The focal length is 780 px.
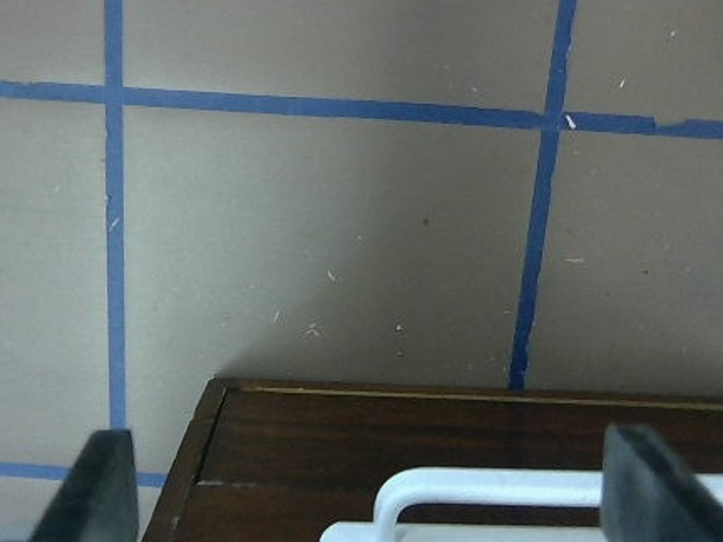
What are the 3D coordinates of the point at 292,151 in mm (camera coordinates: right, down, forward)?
(-39, -66, 431)

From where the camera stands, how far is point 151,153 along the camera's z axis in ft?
1.411

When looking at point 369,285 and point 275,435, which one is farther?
point 369,285

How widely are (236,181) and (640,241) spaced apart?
228mm

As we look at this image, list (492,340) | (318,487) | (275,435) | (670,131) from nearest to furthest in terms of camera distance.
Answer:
1. (318,487)
2. (275,435)
3. (670,131)
4. (492,340)

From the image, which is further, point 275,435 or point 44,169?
point 44,169

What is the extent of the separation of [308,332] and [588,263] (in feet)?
0.538

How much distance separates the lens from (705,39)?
41.7cm

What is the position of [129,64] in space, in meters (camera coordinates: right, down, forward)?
(-0.126, -0.113, 0.416)

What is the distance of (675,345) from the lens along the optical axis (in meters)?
0.465

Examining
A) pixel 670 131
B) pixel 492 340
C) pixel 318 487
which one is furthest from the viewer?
pixel 492 340

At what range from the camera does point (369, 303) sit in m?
0.456

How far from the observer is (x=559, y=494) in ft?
1.003

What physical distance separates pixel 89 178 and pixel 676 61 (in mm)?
326

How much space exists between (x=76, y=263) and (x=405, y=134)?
0.204 metres

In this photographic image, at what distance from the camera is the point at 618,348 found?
466mm

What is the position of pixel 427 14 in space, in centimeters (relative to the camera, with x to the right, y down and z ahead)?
(3.5, -13.5, 41.1)

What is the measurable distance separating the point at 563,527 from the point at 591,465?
0.057 metres

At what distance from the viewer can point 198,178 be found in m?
0.434

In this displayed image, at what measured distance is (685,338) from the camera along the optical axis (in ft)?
1.523

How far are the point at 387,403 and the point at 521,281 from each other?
10.3cm

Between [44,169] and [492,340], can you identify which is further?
[492,340]

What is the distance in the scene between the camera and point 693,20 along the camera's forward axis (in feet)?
1.359
